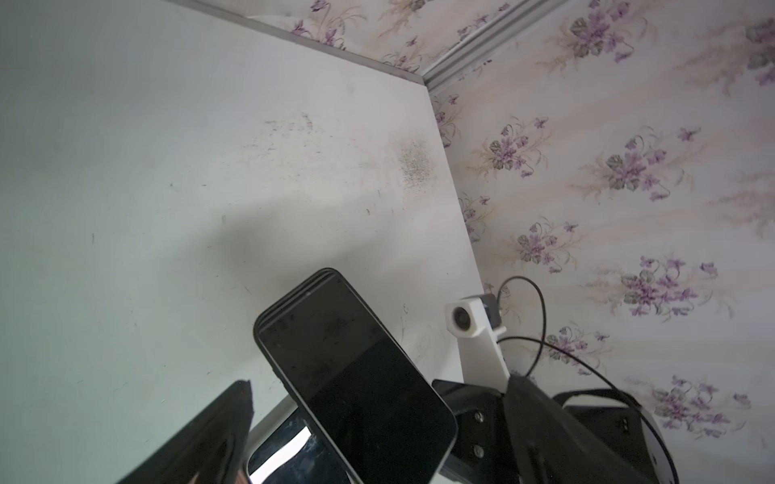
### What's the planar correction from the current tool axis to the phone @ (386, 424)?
Right: 0.2 centimeters / down: 8.6 centimeters.

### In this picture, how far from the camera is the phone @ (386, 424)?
17.0 centimeters.

